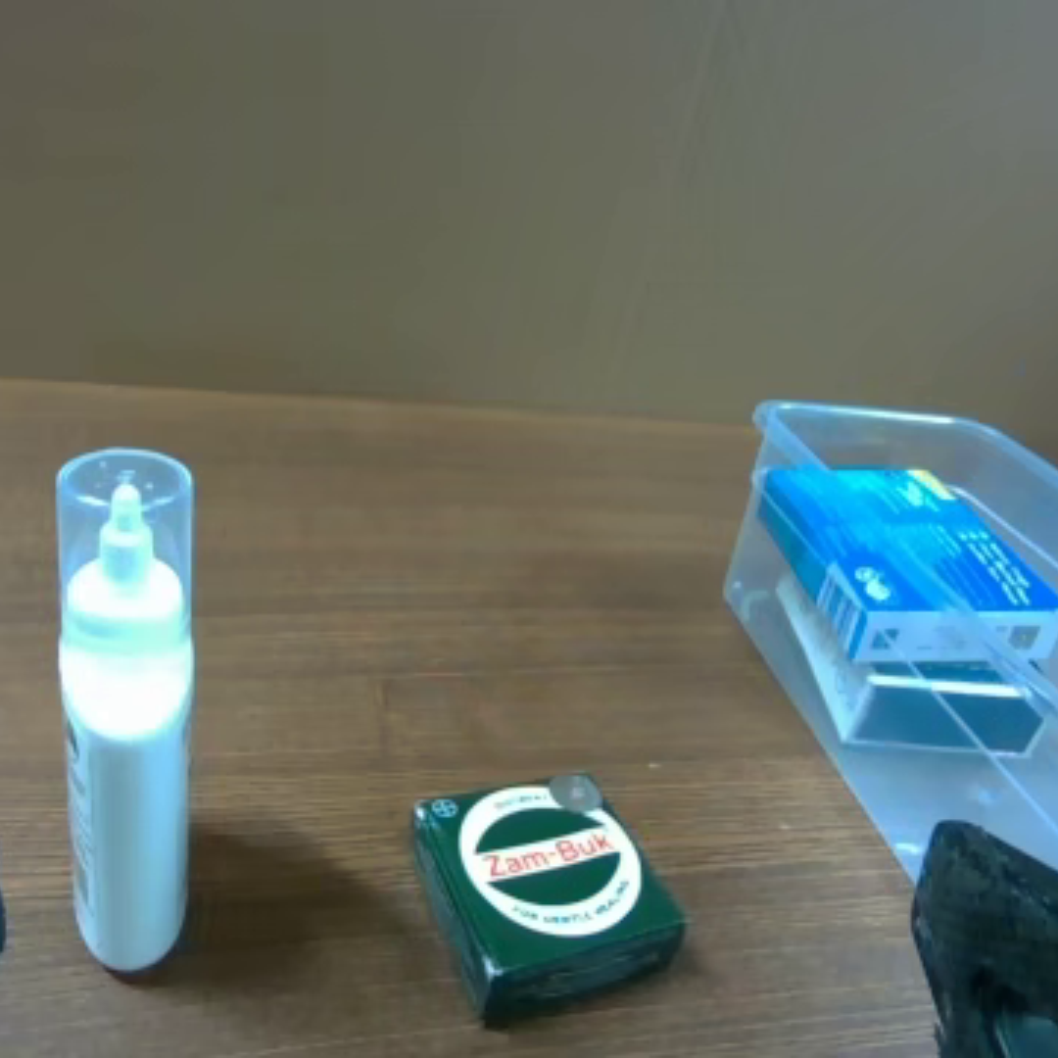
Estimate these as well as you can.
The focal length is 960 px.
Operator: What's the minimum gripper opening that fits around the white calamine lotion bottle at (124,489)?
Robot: 27 millimeters
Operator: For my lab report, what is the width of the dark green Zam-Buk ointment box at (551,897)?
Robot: 63 millimeters
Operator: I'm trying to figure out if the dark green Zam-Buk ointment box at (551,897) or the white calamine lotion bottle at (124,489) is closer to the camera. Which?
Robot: The white calamine lotion bottle
